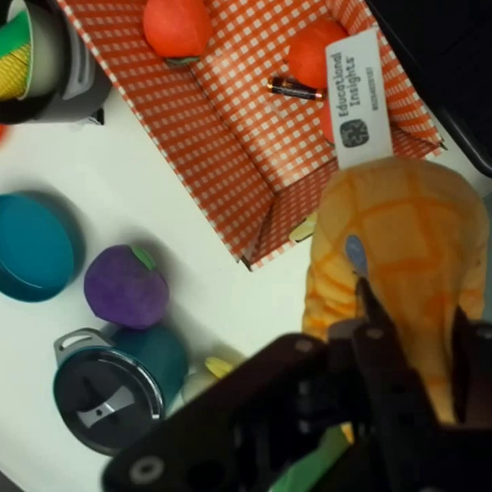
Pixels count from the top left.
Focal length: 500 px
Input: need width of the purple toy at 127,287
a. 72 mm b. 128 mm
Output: a.
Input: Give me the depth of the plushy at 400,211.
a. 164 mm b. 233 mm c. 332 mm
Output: a.
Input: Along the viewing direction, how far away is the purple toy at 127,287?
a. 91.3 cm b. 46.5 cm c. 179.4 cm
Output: b.
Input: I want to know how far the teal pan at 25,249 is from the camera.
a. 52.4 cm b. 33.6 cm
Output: a.
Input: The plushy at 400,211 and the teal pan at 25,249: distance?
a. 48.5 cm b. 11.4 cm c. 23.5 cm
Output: a.
